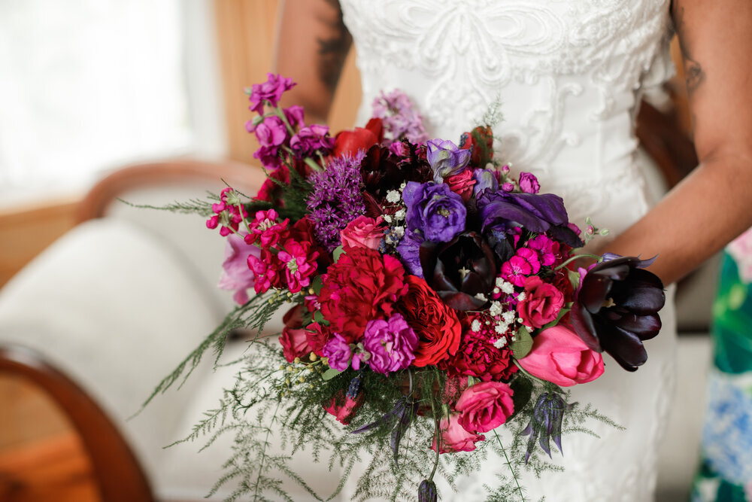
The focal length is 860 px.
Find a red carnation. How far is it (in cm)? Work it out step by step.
Position in the image: (360, 290)
Edge pixels: (329, 327), (391, 256)
Size in pixels = √((391 - 329)² + (327 - 256)²) = 94 px
True size ≈ 7.3 cm
Distance from the camera = focal length × true size / size in pixels = 860 × 7.3 / 94 = 66.8 cm
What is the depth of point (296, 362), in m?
0.736
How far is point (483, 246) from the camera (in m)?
0.665
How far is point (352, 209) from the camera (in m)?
0.716
